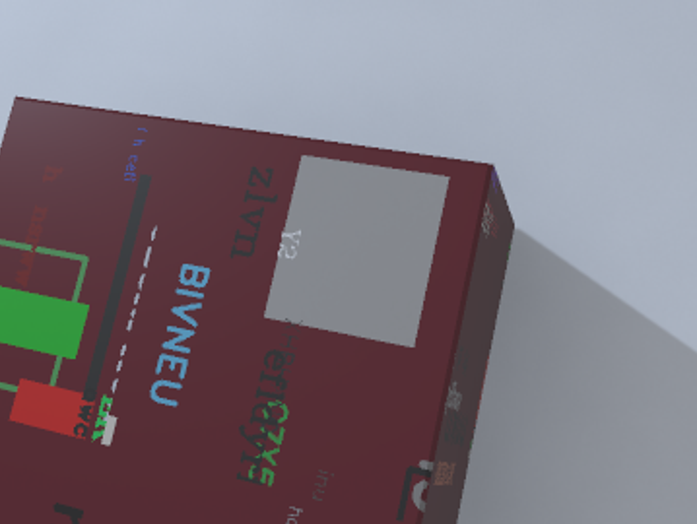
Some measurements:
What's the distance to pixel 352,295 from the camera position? 17 cm
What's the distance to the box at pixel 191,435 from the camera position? 18 cm
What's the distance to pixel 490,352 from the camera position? 21 cm
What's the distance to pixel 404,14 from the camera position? 23 cm
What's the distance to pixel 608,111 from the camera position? 22 cm
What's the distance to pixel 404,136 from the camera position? 23 cm
